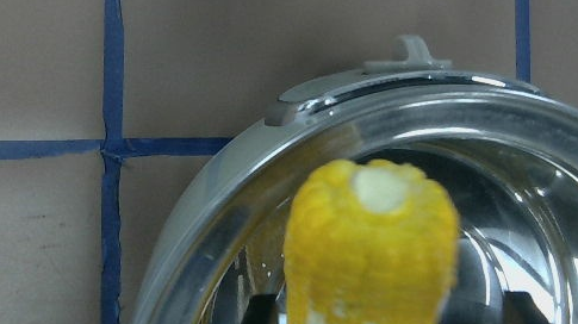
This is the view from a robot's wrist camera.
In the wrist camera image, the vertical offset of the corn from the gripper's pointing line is 0.018m up.
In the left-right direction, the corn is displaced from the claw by 0.005m left.
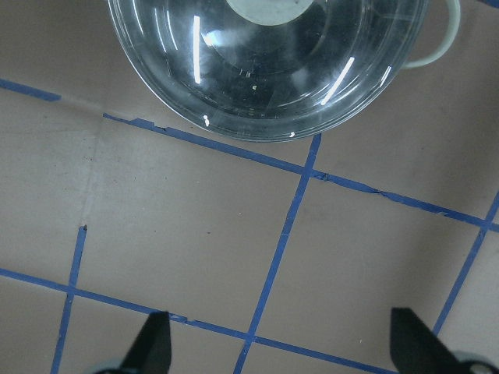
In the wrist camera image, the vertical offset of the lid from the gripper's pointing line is 0.155m up.
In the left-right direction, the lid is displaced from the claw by 0.004m left.
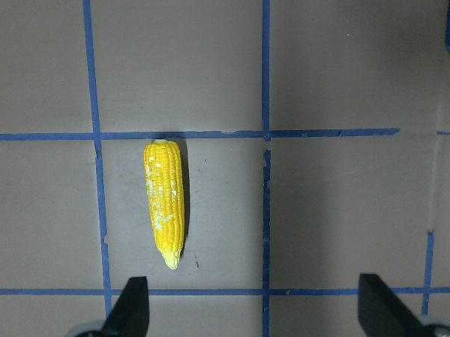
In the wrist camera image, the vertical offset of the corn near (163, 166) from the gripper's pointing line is 0.018m up.
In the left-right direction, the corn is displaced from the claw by 0.091m left.
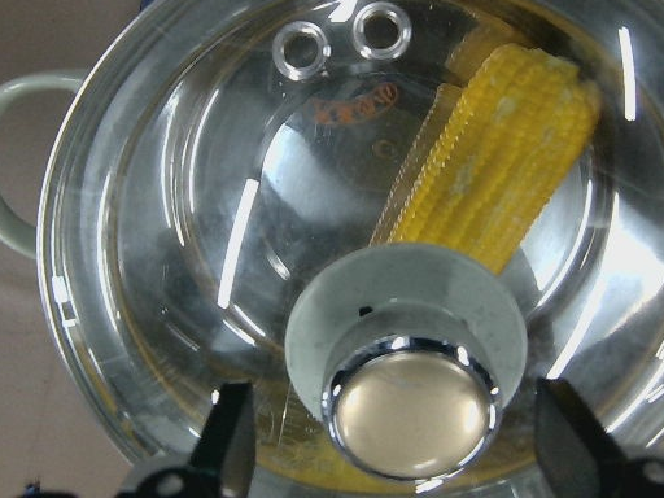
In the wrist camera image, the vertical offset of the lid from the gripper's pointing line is 0.067m up.
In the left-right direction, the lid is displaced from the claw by 0.057m left.
